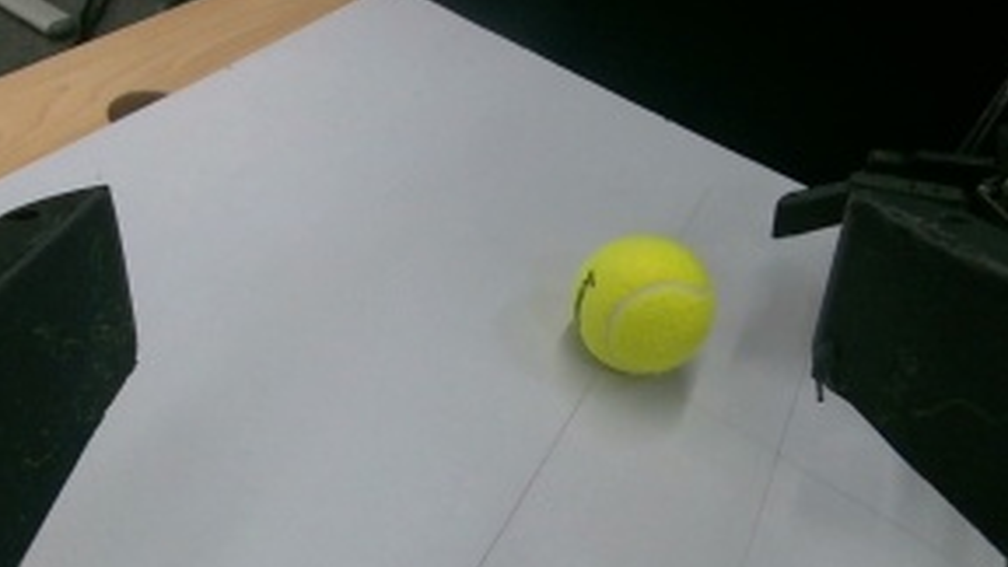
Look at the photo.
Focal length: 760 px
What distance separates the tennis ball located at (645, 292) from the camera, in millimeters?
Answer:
341mm
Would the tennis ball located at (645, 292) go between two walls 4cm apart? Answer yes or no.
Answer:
no
